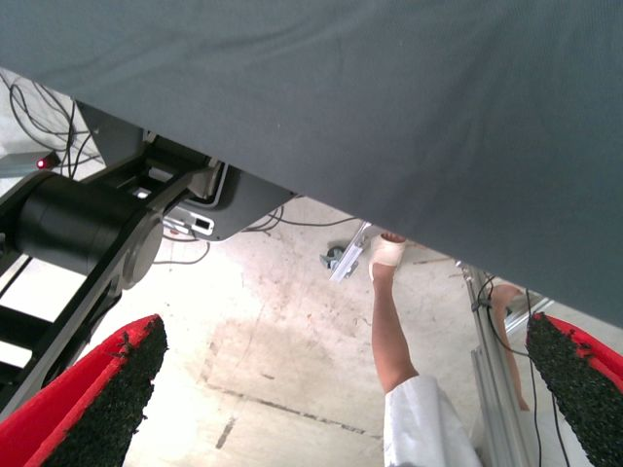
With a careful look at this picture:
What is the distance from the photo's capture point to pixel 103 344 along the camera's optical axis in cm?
7.9

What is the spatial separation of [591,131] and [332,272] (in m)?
1.262

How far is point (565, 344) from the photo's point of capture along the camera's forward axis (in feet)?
0.277

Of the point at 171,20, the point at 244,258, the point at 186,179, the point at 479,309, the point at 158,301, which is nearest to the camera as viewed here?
the point at 171,20

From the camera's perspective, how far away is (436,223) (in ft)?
0.804

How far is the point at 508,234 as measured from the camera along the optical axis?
243 mm

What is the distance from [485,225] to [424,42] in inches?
4.70

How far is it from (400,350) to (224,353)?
1299 mm

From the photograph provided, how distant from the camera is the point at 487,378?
2.904 feet

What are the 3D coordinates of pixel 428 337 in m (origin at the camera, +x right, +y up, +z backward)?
(0.551, -0.459, -1.779)

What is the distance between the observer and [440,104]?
199 mm

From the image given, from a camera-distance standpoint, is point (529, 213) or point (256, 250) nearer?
point (529, 213)

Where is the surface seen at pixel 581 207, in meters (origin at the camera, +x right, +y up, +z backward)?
(0.162, 0.020, -0.224)

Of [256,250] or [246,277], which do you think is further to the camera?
[246,277]

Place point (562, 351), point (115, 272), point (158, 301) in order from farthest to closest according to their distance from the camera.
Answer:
point (158, 301) > point (115, 272) > point (562, 351)

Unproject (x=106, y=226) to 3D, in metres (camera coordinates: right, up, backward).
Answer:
(-0.273, 0.019, -0.493)

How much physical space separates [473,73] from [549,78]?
0.037 meters

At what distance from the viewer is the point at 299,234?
148.3cm

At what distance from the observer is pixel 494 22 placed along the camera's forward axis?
0.173 m

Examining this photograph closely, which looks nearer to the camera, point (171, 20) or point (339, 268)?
point (171, 20)

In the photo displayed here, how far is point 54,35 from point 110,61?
31mm

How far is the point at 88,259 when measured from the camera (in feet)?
1.608

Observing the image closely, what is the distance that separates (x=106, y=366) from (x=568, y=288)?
29.2 centimetres
